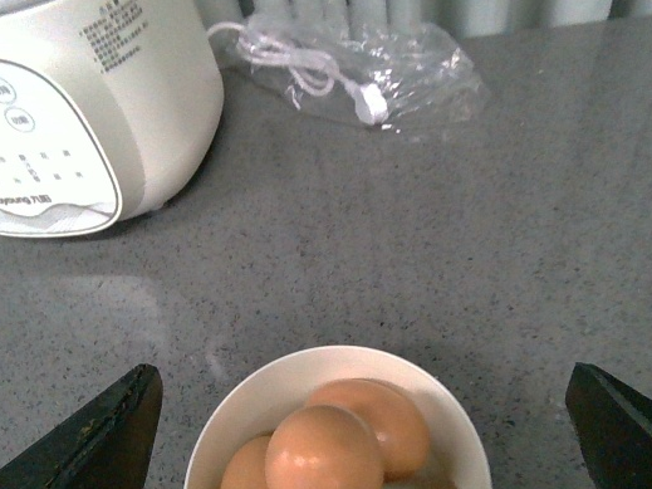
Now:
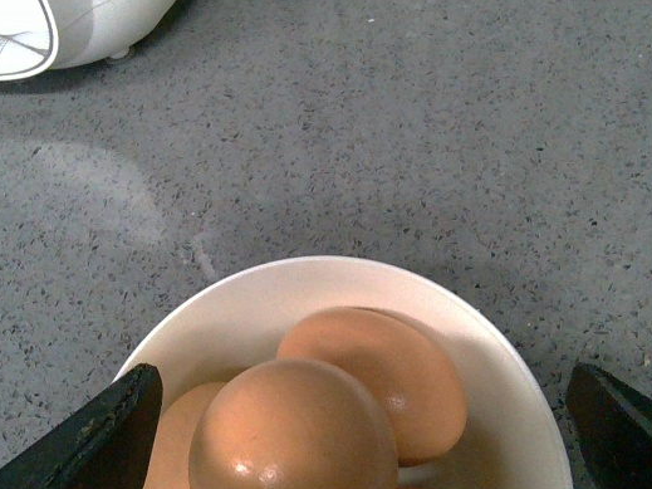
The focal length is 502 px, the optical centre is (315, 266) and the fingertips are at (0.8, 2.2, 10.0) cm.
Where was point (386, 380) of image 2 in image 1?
[375, 421]
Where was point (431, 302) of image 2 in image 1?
[402, 371]
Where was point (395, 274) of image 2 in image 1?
[377, 354]
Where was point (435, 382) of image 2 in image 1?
[407, 422]
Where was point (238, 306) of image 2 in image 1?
[272, 384]
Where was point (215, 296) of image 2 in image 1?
[258, 378]
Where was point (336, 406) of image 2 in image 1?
[349, 427]
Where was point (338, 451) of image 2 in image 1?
[352, 452]
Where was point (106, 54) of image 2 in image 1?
[149, 209]
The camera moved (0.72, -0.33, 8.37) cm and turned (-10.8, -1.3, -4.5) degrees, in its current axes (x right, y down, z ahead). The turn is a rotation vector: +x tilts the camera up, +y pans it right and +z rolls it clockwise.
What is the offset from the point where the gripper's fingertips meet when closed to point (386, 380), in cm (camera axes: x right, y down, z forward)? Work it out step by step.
Match in image 1: (375, 421)
Lens distortion: small
With the camera's turn undone = (375, 421) rotated by (10.8, 1.3, 4.5) degrees = (376, 327)
Disparity in y = 327 − 380 = -53 px
Pixels from centre = 327 − 266 = 61 px
Depth = (focal length × move down − pixels from centre × move ahead) / disparity = (502 × (-0.33) − 61 × 8.37) / (-53) = (-165.66 − 510.57) / (-53) = -676.23 / (-53) = 12.8 cm
Right of the camera = (x − centre x) × depth / focal length = (386 − 315) × 12.8 / 502 = 1.8 cm
Down from the camera = (y − centre y) × depth / focal length = (380 − 266) × 12.8 / 502 = 2.9 cm
From the fingertips = (right, down, depth) − fingertips = (1.8, 2.9, 12.8) − (0.8, 2.2, 10.0) = (1.0, 0.7, 2.8) cm
If I closed now, would that point be between the fingertips? no
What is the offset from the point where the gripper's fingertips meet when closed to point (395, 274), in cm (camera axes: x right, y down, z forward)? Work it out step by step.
Match in image 1: (377, 354)
Lens distortion: small, but the parallax is too slight for a reliable depth
Depth ≈ 13.7 cm
Right of the camera = (x − centre x) × depth / focal length = (395 − 315) × 13.7 / 502 = 2.2 cm
Down from the camera = (y − centre y) × depth / focal length = (274 − 266) × 13.7 / 502 = 0.2 cm
From the fingertips = (right, down, depth) − fingertips = (2.2, 0.2, 13.7) − (0.8, 2.2, 10.0) = (1.4, -2.0, 3.7) cm
If I closed now, would that point be between the fingertips? no
